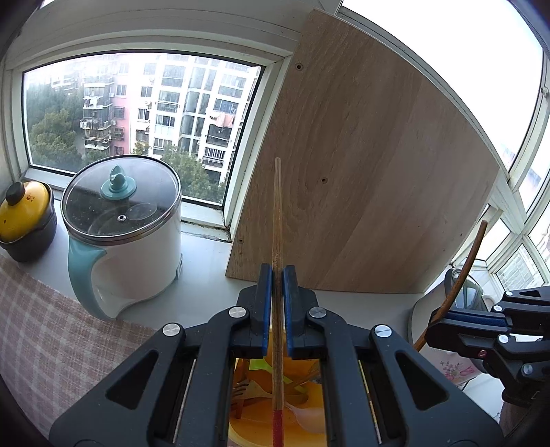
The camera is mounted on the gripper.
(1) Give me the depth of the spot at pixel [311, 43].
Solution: About 17.3 cm.
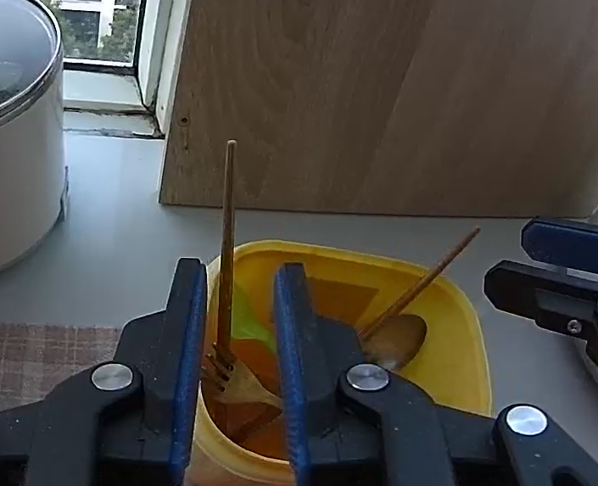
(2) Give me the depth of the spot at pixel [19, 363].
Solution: About 30.3 cm.
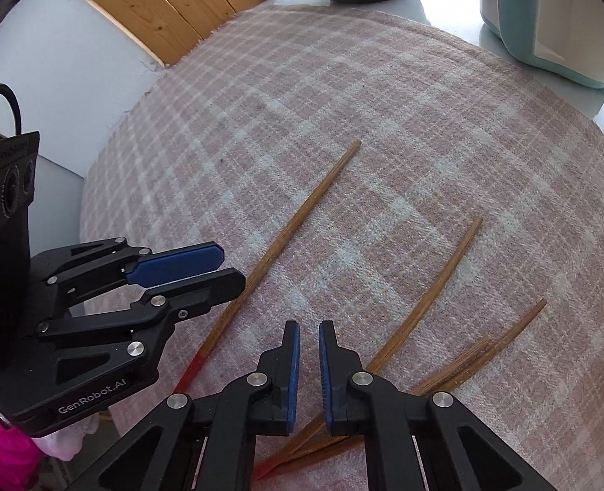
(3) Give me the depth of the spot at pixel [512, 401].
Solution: About 8.0 cm.
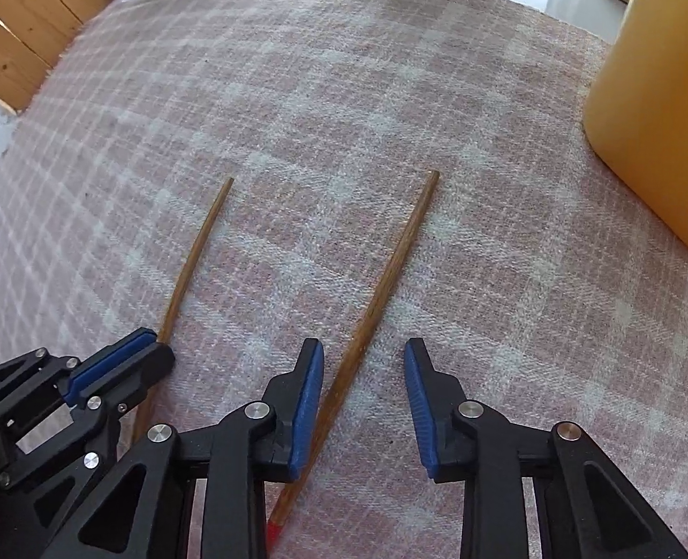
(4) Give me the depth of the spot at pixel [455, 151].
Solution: About 13.5 cm.
